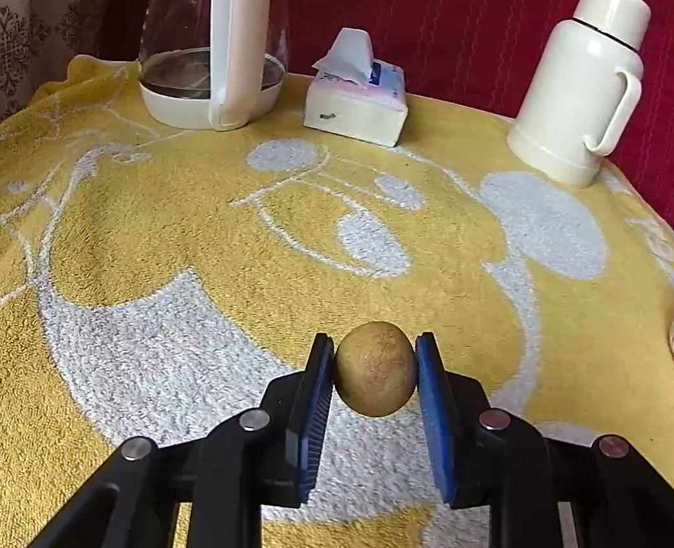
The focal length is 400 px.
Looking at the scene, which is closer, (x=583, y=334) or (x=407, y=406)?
(x=407, y=406)

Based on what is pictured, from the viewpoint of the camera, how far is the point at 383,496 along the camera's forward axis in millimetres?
145

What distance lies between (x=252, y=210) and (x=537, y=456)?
22.3cm

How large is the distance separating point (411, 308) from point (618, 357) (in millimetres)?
152

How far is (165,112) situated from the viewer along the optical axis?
12.47 inches

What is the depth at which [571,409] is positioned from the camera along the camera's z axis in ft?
0.603

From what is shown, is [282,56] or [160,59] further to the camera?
[282,56]

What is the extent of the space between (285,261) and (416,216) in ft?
0.341

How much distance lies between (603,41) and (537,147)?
151mm

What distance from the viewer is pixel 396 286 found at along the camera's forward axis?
0.762 feet

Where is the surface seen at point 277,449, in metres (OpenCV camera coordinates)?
(-0.013, 0.038, 0.079)

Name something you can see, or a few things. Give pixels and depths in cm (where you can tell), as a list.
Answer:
- tissue pack (355,102): 33.6 cm
- cream thermos (584,88): 32.7 cm
- glass kettle (213,30)
- round brown fruit (376,375): 11.1 cm

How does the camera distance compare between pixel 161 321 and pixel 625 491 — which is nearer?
pixel 625 491

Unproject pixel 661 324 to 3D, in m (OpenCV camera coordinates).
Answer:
(0.265, 0.048, 0.245)

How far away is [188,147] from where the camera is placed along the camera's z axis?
29.5cm

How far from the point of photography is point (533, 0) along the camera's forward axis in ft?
2.265

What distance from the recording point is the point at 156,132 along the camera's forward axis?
0.306 meters

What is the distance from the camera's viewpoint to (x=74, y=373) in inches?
5.98
